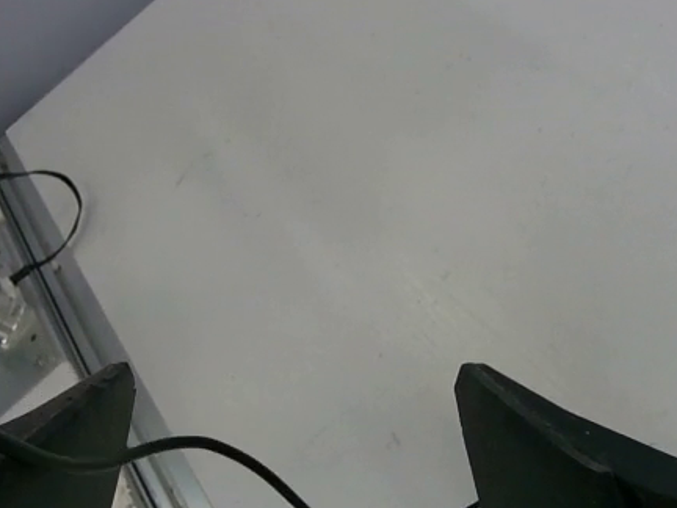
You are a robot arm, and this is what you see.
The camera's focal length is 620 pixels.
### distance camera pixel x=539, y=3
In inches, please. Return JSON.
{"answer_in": 19.3}

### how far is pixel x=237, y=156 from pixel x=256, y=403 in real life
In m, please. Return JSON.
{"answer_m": 0.220}

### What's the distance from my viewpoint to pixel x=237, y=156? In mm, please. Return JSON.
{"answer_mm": 523}

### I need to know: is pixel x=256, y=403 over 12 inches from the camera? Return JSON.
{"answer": true}

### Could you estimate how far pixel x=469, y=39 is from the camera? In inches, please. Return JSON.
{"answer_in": 19.5}

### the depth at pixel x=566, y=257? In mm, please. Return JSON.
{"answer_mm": 382}

